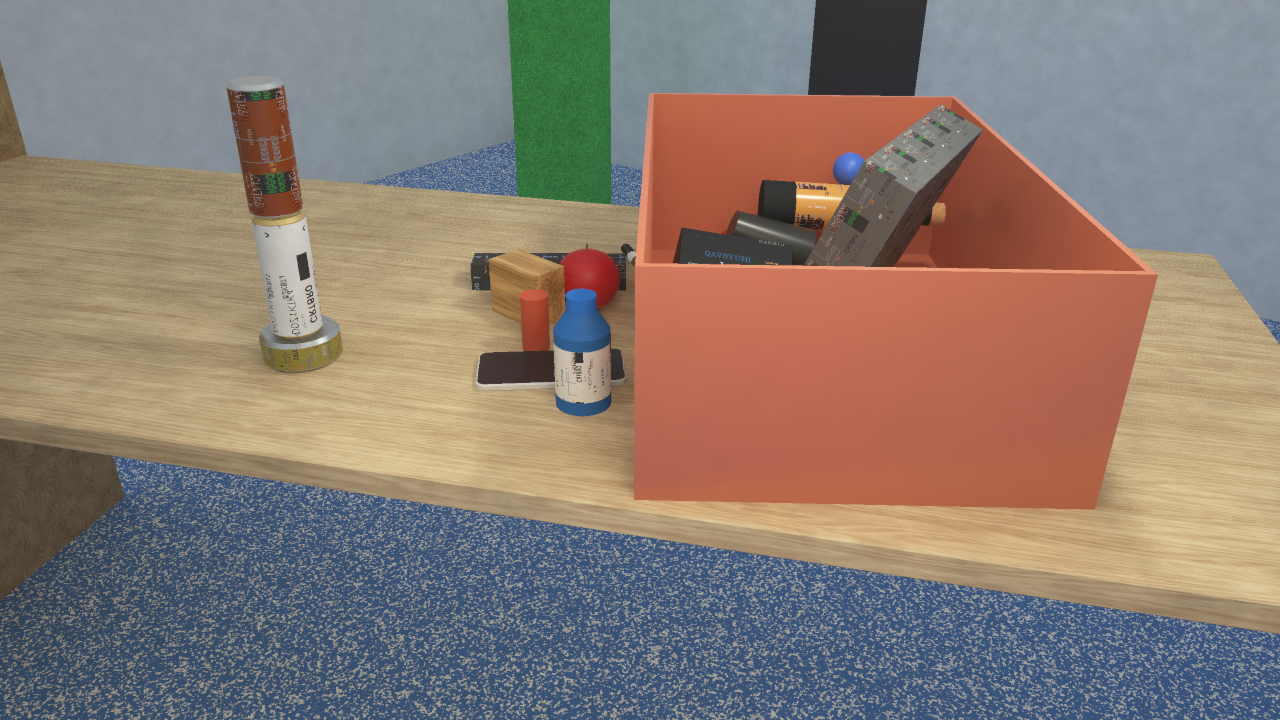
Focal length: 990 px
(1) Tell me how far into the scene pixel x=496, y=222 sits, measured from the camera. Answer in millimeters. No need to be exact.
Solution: Roughly 1495 mm.
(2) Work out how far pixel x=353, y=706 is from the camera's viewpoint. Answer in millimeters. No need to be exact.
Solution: Roughly 1642 mm.
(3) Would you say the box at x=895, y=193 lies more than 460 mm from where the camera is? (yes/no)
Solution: Yes.
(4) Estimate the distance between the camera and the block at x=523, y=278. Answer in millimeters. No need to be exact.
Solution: Roughly 1146 mm.
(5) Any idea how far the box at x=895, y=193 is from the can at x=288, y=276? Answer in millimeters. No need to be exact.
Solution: Roughly 613 mm.
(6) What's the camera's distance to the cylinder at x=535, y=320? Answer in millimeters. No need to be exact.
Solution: Roughly 1093 mm.
